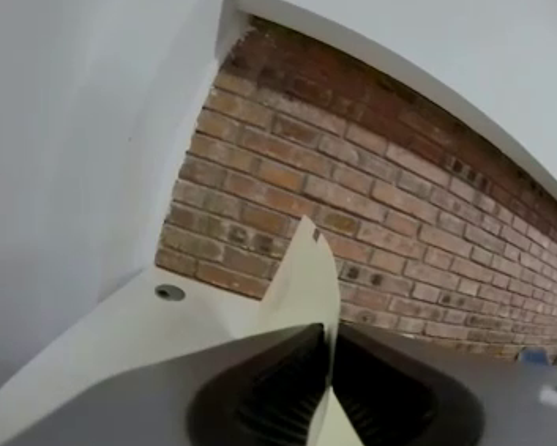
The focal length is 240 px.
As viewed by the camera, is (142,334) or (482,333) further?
(482,333)

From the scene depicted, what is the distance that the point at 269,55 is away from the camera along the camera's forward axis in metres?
0.53

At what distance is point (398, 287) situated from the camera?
0.64 meters

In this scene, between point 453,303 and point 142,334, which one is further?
point 453,303

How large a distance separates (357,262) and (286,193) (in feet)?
0.88

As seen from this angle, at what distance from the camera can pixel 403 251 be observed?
0.62 m

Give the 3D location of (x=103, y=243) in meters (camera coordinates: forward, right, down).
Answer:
(0.397, -0.319, 0.039)

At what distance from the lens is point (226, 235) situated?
594 mm

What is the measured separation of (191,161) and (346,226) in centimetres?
42.1

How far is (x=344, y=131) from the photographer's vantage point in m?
0.56

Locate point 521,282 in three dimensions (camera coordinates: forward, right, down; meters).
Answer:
(0.674, 0.993, 0.271)

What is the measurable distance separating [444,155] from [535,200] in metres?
0.55

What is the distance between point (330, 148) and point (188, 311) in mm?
495

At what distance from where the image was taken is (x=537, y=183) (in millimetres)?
610

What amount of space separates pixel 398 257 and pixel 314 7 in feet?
2.16

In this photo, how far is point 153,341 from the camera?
1.181 ft

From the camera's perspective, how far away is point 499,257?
647 mm

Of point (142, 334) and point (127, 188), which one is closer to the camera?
point (142, 334)

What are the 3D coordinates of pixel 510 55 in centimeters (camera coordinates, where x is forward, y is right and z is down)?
(38.8, 64.0, -48.1)

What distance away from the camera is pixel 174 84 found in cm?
41.4

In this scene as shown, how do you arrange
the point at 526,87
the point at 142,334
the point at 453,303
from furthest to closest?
the point at 453,303 → the point at 526,87 → the point at 142,334

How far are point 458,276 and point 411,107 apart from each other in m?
0.57

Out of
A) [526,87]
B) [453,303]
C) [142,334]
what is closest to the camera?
[142,334]
